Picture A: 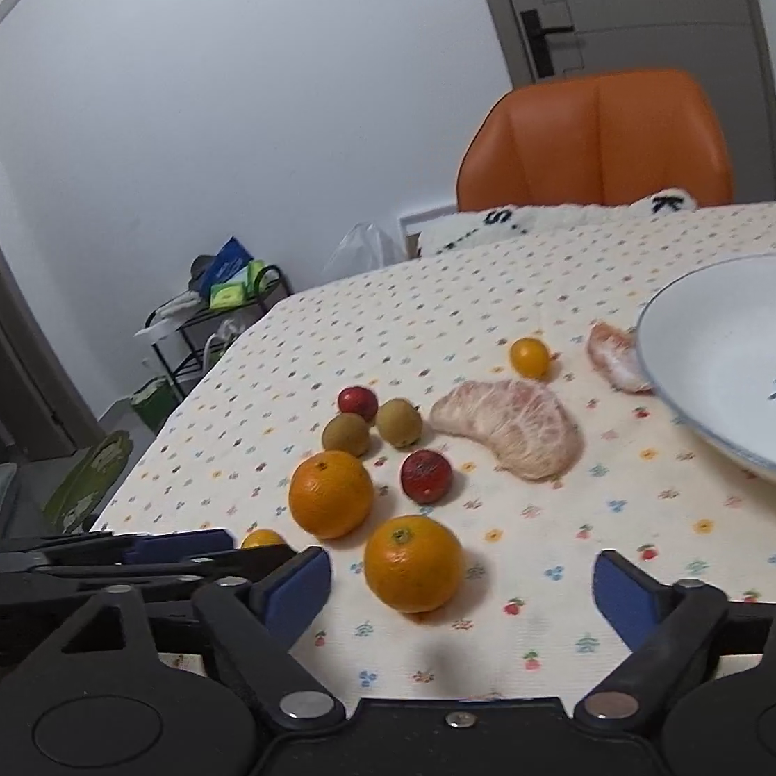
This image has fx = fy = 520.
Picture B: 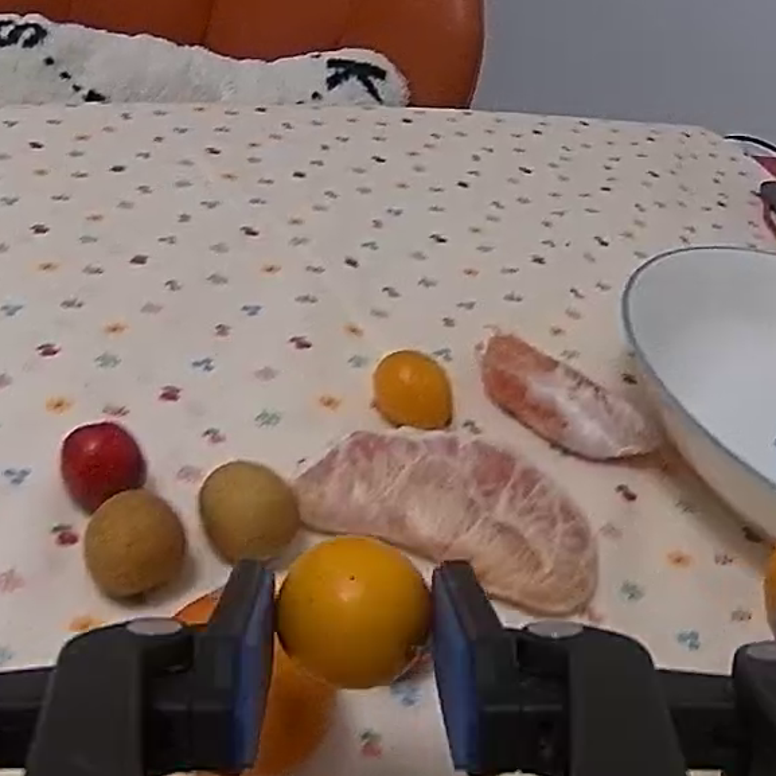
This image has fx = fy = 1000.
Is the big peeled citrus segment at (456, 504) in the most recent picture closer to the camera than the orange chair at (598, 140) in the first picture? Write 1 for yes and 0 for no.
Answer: 1
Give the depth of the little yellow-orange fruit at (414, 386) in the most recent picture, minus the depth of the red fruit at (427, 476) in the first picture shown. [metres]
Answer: 0.082
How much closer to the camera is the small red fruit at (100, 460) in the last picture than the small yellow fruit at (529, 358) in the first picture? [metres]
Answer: 0.039
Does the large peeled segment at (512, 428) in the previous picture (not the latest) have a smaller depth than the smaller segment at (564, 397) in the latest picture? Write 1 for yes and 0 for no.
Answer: 1
